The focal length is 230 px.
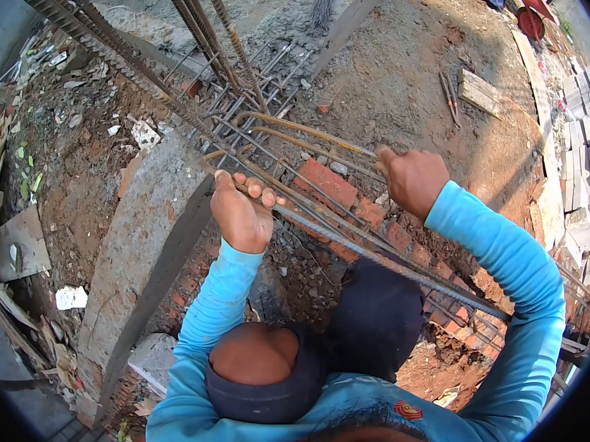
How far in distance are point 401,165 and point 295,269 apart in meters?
0.451

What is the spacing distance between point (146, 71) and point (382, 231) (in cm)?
59.5

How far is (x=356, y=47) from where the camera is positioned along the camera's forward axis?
0.506m

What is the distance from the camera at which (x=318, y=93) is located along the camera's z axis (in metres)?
0.515

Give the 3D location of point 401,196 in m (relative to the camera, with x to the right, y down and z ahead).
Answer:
(0.138, -0.027, 0.271)

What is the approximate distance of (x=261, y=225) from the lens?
11.75 inches

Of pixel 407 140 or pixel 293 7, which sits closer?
pixel 293 7

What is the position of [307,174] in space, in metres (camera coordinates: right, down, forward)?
(0.031, -0.115, 0.558)

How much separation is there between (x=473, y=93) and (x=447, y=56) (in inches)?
6.69

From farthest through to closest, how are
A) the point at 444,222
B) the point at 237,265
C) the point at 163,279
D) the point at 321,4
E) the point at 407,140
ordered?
1. the point at 407,140
2. the point at 163,279
3. the point at 321,4
4. the point at 237,265
5. the point at 444,222

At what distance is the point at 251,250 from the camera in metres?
0.287

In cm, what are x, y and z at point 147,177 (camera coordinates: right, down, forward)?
(-29.7, -7.9, 38.1)

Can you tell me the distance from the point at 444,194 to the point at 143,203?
1.660 ft

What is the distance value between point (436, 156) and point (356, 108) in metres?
0.388

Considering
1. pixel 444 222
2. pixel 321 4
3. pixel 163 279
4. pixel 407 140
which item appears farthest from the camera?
pixel 407 140

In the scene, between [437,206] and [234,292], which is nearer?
[437,206]

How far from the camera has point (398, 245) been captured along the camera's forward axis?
1.889 feet

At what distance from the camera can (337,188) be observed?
1.844ft

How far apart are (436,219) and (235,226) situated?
0.250 metres

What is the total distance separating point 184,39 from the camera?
0.361m

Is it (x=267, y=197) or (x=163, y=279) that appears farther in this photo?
(x=163, y=279)

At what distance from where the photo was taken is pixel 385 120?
578 mm

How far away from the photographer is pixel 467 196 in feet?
0.751
